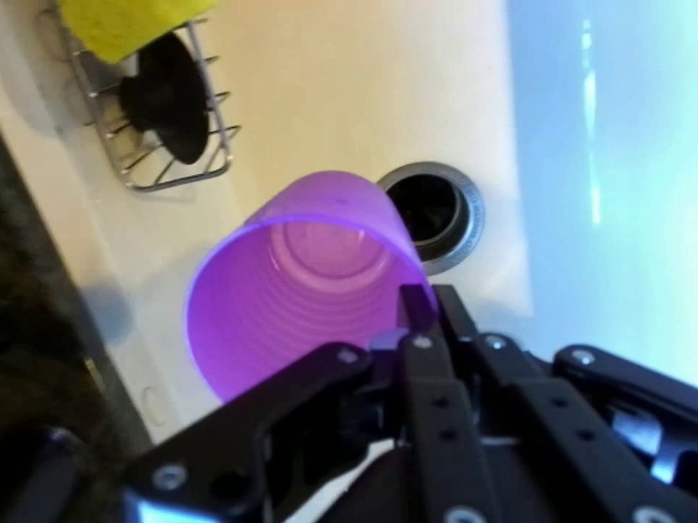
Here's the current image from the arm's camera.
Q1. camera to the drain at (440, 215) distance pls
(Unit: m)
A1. 0.510 meters

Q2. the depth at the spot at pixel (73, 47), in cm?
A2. 28.8 centimeters

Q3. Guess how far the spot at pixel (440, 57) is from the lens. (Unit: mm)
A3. 437 millimeters

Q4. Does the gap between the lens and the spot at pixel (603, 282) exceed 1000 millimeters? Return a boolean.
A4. false

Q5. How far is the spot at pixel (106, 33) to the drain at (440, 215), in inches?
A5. 12.9 inches

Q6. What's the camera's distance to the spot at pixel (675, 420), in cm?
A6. 10.4 centimeters

